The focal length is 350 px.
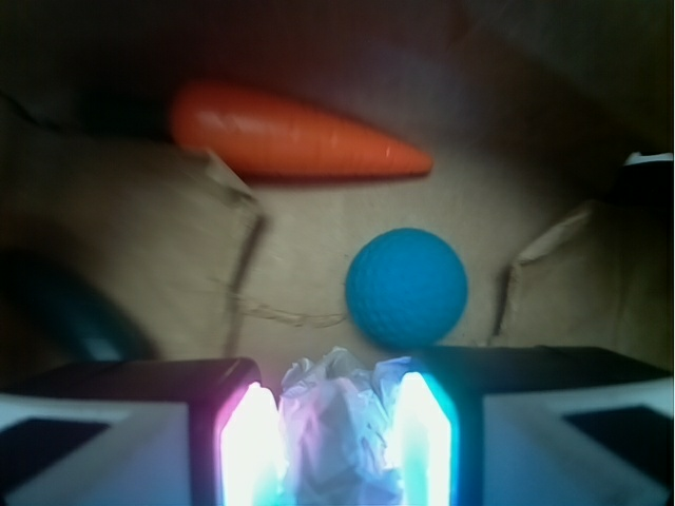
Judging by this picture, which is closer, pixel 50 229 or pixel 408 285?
pixel 408 285

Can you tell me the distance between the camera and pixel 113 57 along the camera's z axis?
105 mm

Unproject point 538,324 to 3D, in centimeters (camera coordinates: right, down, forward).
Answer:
(8.4, 2.5, 13.0)

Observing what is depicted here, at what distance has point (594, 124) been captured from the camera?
0.110 m

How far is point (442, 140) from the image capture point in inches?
5.35

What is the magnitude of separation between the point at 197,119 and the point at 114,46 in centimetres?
3.3

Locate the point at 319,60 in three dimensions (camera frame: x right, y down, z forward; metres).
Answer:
(-0.001, -0.067, 0.116)

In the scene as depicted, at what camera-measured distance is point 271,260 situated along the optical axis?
136 mm

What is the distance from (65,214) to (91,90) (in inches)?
1.97

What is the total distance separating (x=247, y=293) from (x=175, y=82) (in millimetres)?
80

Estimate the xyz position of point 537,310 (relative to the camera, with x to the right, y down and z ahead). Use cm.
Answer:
(8.3, 2.0, 12.9)

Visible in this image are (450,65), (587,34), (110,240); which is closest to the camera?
(587,34)

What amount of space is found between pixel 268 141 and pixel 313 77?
0.091ft

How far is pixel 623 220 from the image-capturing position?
0.128 meters

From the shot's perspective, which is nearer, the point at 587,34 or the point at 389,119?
the point at 587,34

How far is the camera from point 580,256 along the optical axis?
5.12 inches

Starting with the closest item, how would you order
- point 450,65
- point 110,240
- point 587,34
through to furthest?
point 587,34 < point 450,65 < point 110,240

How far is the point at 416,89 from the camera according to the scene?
0.401ft

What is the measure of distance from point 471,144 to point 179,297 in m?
0.128

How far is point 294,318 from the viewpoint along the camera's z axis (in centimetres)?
13.3

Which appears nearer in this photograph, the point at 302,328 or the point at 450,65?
the point at 450,65

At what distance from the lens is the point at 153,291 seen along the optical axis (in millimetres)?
130

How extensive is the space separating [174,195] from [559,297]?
15.2cm
